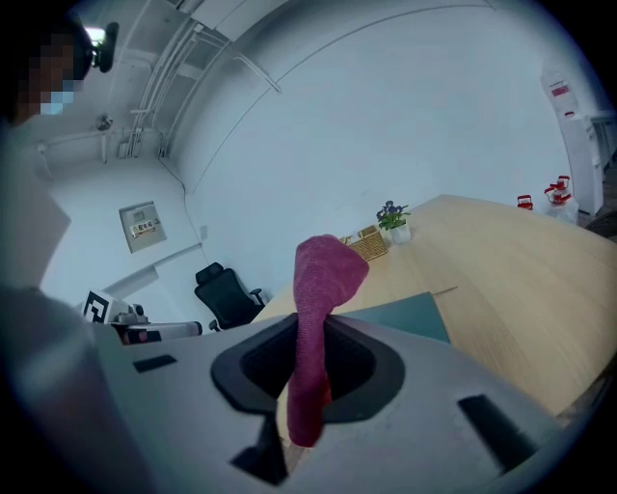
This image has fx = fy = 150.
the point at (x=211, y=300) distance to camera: 1.46 metres
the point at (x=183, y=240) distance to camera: 1.61 metres
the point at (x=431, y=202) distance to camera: 0.70 metres
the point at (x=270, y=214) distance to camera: 1.30 metres
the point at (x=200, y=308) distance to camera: 1.46 metres
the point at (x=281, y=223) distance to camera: 1.28 metres
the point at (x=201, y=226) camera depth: 1.80 metres
